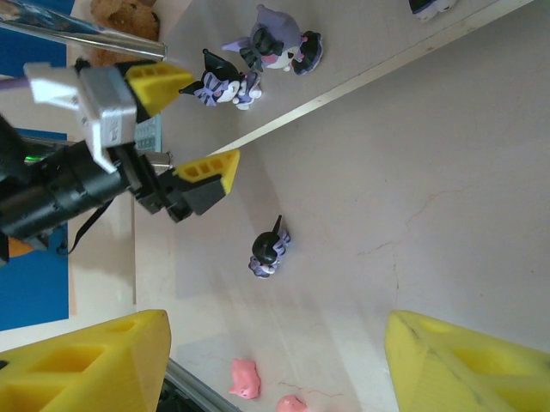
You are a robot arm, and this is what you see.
If they were matching objects, which would take up more pixels in this wrist-camera shot, the purple figurine at x=276, y=45 or the dark purple-and-white figurine at x=270, y=245?
the purple figurine
If the dark purple-and-white figurine at x=270, y=245 were perfectly sharp in this shot, would any blur on the purple figurine at x=276, y=45 come from it being behind the focus or in front of the focus?
in front of the focus
